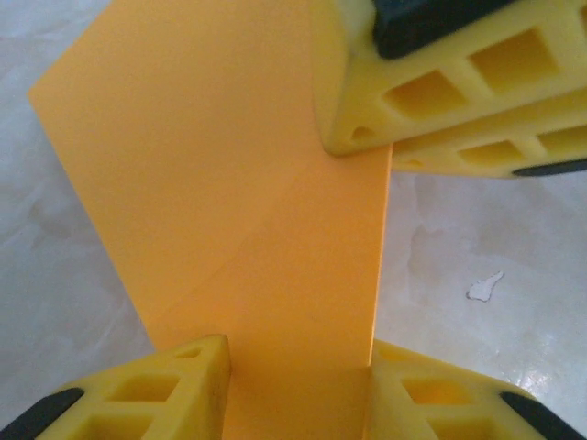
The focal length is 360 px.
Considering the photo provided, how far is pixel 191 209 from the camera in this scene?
106mm

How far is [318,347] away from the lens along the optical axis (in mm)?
87

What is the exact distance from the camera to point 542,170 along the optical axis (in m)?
0.069

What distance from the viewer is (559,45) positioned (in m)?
0.039

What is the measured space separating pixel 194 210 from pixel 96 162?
1.90 inches

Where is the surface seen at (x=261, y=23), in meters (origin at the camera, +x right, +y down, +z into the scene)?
(-0.007, -0.056, 0.101)

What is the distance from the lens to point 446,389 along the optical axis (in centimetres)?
7.0

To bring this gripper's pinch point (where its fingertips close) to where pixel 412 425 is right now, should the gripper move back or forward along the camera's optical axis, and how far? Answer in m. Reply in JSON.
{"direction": "back", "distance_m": 0.039}

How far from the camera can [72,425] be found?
0.179ft

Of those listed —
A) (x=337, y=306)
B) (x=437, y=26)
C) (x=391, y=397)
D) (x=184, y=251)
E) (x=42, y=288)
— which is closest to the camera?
(x=437, y=26)

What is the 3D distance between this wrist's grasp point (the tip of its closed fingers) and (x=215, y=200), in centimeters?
4.7

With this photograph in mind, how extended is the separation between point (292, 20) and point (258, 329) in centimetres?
8.3

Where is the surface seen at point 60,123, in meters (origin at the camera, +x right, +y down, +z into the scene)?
(-0.087, -0.038, 0.137)

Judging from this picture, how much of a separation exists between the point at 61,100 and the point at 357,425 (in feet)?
0.492

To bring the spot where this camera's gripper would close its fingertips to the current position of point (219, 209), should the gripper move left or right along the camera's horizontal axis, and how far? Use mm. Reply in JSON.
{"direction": "left", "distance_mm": 20}

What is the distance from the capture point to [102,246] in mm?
133

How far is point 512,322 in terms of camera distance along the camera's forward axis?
0.124 metres

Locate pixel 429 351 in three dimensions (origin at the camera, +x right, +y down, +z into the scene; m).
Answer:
(0.048, 0.043, 0.120)

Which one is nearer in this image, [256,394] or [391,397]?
[391,397]

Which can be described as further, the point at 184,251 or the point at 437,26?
the point at 184,251

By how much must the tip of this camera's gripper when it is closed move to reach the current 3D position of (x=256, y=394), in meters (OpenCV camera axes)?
(-0.009, 0.012, 0.002)

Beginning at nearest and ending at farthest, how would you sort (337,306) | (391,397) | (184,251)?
(391,397) → (337,306) → (184,251)

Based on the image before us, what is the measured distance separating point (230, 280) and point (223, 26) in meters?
0.075

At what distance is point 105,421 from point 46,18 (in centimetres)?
19.5

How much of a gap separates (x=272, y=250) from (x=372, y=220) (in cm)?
2.6

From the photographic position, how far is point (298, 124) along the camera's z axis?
92mm

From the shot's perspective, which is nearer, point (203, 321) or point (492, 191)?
point (203, 321)
